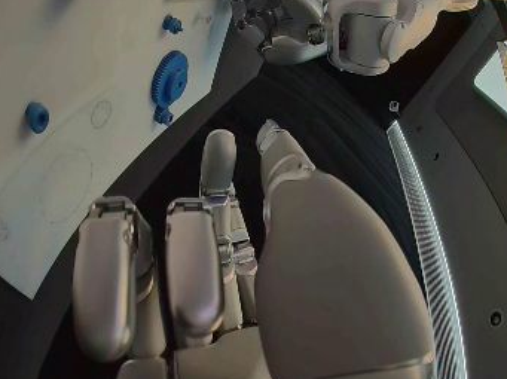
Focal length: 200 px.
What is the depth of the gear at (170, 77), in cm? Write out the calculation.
Real size ≈ 7.7 cm
Opposite edges: (156, 121), (179, 53)
Size in the image = sqrt((179 - 156)^2 + (121 - 53)^2) = 72 px
Distance from the camera = focal length * real size / size in the image = 200 * 7.7 / 72 = 21.4 cm
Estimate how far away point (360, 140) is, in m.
1.887
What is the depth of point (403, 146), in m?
2.318
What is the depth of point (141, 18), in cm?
12.6
